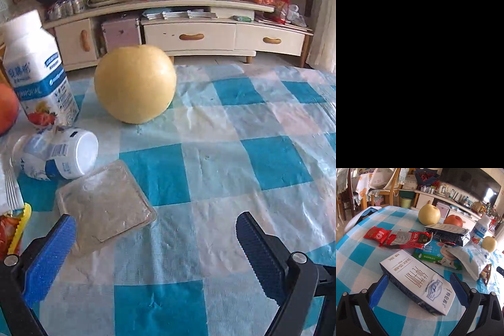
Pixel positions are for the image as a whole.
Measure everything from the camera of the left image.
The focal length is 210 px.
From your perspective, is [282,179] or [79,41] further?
[79,41]

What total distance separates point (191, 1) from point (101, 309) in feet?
4.290

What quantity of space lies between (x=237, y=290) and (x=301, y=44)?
5.242 ft

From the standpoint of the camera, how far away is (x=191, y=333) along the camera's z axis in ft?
0.310

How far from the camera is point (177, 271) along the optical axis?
0.394ft

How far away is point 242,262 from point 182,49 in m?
1.257

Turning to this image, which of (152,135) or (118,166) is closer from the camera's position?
(118,166)

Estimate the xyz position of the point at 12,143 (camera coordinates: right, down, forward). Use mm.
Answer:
(-193, -29, 206)

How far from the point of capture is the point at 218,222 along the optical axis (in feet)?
0.457

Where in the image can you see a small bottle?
(59, 158)

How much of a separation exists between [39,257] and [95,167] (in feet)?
0.374

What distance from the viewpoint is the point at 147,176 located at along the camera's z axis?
0.167m

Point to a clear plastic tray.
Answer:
(106,205)

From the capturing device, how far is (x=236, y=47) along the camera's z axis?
1.102 meters

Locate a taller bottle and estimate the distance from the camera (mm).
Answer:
(35, 70), 144 mm

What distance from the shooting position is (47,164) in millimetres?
150

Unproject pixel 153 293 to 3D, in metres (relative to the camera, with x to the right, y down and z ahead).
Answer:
(-0.008, 0.078, 0.112)

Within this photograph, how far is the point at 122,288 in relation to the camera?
0.114 meters

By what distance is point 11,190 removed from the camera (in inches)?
4.85
